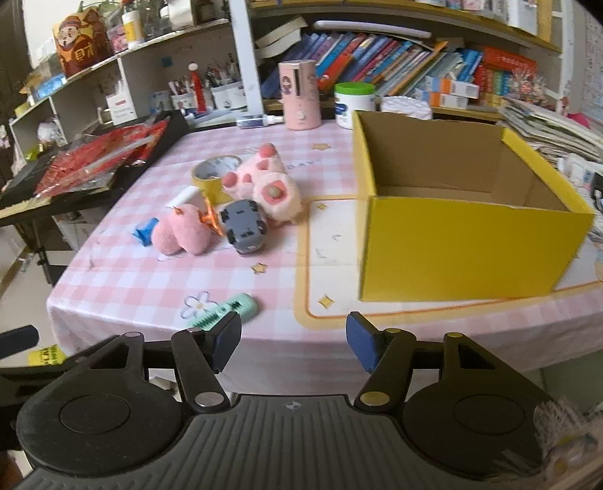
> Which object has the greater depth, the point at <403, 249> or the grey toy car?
The grey toy car is further away.
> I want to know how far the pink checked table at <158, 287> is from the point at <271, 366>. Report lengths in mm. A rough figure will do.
About 159 millimeters.
